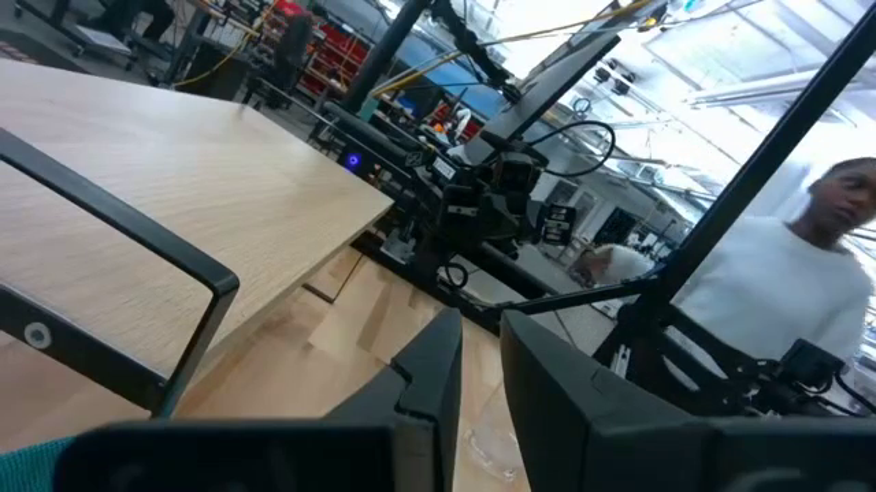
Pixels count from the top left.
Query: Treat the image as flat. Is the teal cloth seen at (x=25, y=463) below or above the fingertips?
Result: below
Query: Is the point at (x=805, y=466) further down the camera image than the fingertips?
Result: yes
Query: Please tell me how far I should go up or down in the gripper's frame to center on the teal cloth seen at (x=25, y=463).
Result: 83mm down
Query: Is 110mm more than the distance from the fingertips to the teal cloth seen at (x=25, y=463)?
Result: no
